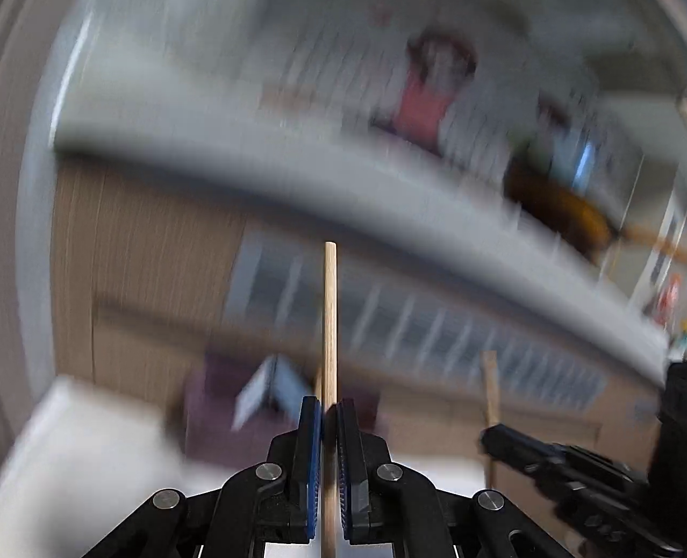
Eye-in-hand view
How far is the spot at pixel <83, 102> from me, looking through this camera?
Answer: About 17.6 centimetres.
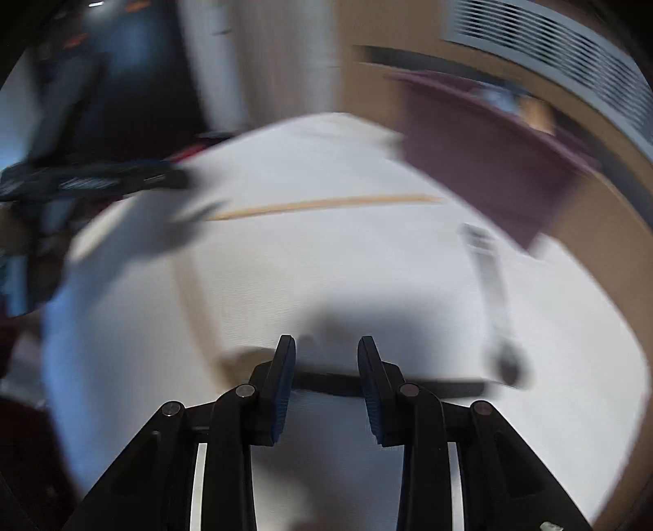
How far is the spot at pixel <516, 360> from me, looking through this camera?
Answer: About 11.8 centimetres.
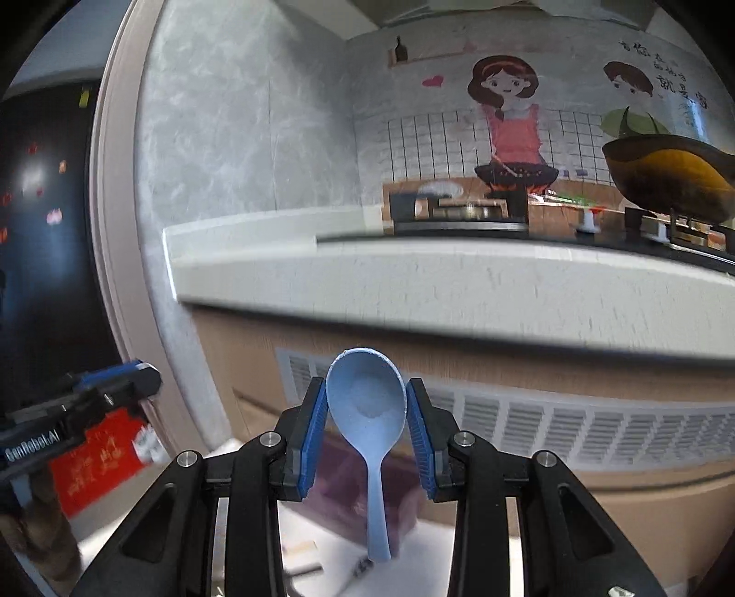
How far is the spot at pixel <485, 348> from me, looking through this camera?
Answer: About 19.1 centimetres.
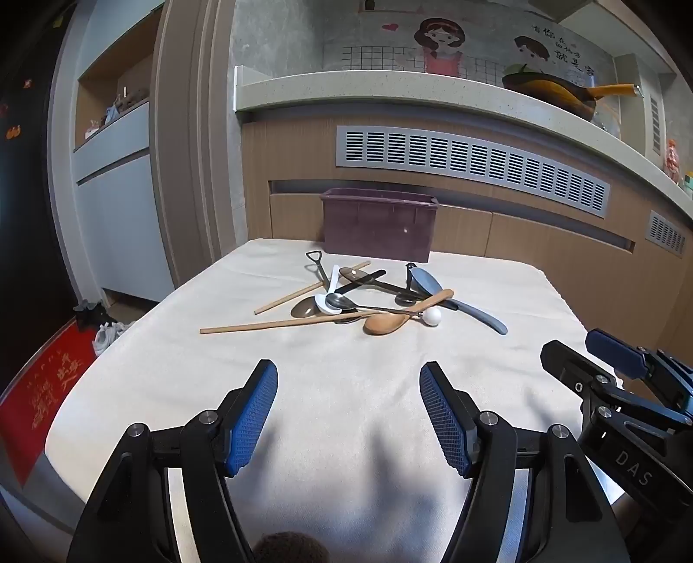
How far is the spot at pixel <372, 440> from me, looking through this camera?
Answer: About 17.1 centimetres.
